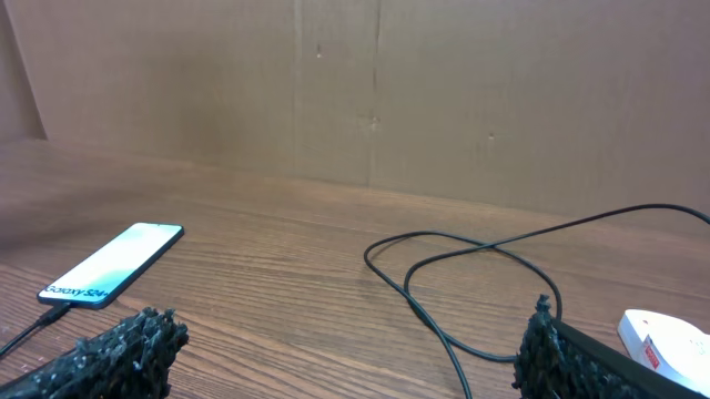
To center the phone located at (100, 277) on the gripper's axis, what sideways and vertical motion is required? Left 27.8 cm, then down 17.1 cm.
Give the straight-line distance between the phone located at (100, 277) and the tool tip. 40.9 cm.
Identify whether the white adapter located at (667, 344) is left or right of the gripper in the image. Right.
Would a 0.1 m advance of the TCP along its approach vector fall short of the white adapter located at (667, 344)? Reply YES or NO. YES.
